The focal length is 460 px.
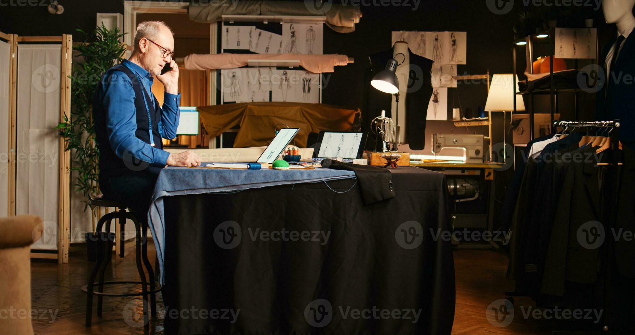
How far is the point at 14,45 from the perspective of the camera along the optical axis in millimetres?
4105

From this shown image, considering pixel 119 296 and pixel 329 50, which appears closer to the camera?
pixel 119 296

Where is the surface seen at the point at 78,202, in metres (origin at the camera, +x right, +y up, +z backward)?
(-2.46, -0.36, -4.69)

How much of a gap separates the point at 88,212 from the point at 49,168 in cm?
69

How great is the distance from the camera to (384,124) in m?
2.96

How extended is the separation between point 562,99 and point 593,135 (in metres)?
2.27

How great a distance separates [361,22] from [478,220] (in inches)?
106

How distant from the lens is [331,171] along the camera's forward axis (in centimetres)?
229

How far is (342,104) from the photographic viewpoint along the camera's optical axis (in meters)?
5.51

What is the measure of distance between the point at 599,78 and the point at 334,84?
2825 mm

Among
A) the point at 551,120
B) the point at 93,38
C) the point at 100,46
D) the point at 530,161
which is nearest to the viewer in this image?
the point at 530,161

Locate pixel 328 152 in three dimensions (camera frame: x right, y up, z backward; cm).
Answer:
(7, 10, -316)

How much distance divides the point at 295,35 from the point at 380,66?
118 centimetres

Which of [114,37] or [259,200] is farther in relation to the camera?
[114,37]

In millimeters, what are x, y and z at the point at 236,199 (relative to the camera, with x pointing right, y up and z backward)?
(-411, -163, -2311)

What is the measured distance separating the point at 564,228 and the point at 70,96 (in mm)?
4058

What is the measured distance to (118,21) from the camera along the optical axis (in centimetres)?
520

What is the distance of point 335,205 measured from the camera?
7.61 feet

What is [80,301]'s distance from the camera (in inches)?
122

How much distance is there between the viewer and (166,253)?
7.60 ft

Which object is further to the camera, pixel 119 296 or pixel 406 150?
pixel 406 150

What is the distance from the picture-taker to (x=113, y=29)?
463cm

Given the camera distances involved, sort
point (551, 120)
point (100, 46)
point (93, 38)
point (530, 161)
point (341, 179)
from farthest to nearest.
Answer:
point (93, 38), point (100, 46), point (551, 120), point (530, 161), point (341, 179)
